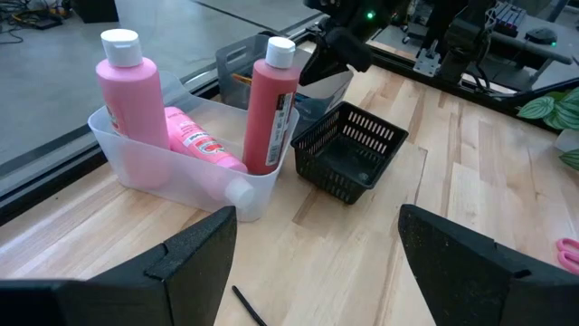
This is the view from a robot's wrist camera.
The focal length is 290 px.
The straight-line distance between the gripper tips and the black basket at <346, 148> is 35 cm.
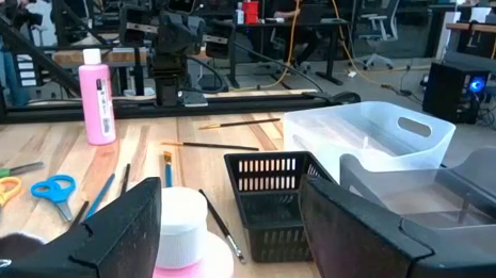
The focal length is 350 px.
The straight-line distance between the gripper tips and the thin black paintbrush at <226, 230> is 29 cm.
